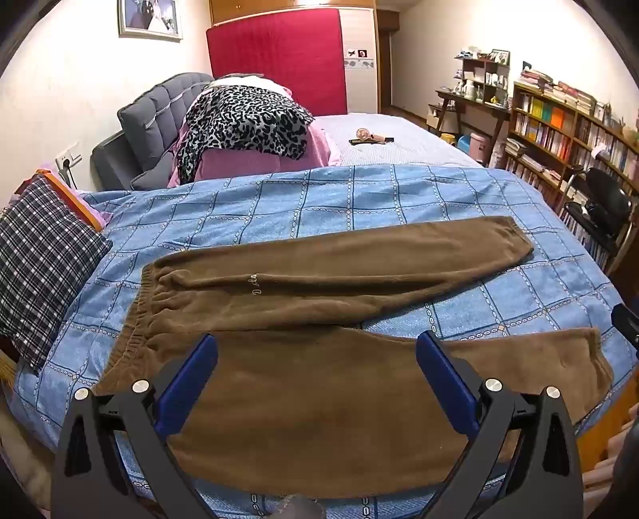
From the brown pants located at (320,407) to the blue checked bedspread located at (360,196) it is 0.520 metres.
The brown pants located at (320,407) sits 0.274 metres from the camera.
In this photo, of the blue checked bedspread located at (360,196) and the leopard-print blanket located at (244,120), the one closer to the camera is the blue checked bedspread.
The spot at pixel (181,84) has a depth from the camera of 1.281 metres.
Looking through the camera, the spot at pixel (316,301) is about 0.381 metres away.
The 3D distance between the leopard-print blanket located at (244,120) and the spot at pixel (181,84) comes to 1.052 metres.
